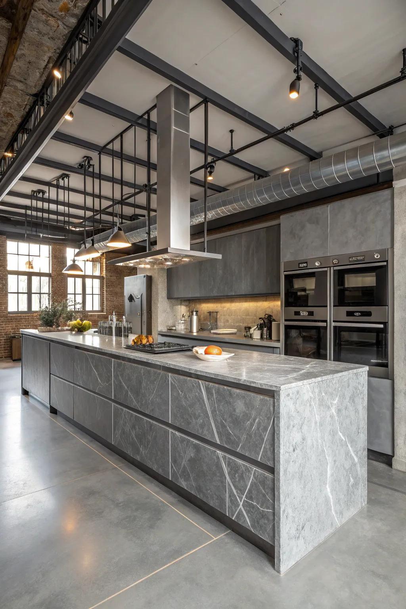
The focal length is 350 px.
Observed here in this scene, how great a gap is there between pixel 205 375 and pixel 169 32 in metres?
2.48

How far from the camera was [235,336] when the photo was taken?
5441mm

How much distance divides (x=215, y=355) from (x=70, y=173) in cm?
426

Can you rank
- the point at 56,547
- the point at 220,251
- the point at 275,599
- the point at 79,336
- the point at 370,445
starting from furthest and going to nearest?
1. the point at 220,251
2. the point at 79,336
3. the point at 370,445
4. the point at 56,547
5. the point at 275,599

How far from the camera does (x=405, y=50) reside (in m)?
2.72

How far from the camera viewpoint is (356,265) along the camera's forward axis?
3686mm

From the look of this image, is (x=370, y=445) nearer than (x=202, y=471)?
No

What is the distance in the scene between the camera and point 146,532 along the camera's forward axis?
2.22m

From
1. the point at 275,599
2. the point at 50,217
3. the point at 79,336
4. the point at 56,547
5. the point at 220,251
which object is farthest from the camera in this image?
the point at 50,217

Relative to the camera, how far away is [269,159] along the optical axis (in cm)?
471

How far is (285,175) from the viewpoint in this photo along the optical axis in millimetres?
3803

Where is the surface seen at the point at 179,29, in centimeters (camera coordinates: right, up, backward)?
(-17, 198, -255)

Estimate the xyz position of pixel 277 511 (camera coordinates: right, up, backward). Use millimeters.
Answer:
(398, -1108, -1888)

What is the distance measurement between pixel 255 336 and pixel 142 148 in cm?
297

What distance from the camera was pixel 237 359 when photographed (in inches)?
115

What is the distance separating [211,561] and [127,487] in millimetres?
1057

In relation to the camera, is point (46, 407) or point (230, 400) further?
point (46, 407)

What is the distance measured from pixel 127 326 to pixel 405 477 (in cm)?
332

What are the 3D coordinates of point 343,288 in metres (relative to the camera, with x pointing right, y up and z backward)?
(1.52, 0.18, -3.81)

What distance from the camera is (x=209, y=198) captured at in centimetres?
477

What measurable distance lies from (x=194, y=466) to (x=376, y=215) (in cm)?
289

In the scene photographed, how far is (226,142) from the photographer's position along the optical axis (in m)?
4.29

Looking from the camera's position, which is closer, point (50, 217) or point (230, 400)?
point (230, 400)
